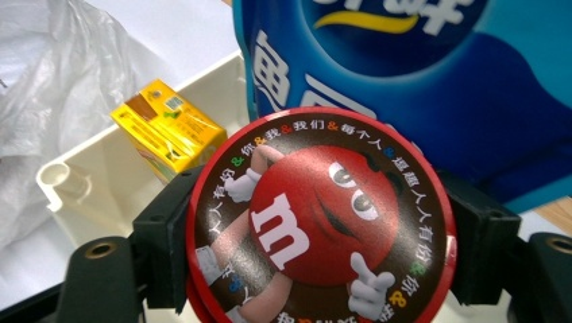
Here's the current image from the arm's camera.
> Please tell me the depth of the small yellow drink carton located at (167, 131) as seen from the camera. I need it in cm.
17.9 cm.
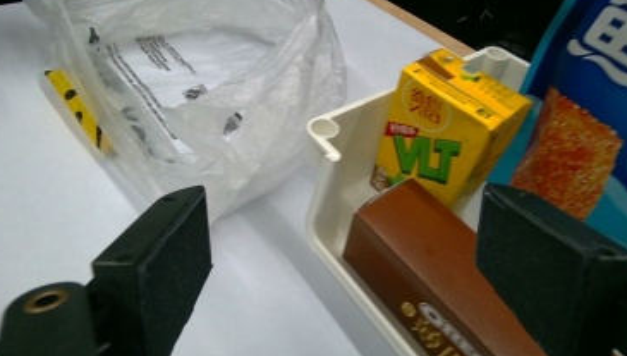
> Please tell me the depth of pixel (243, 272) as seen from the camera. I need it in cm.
24.2 cm.
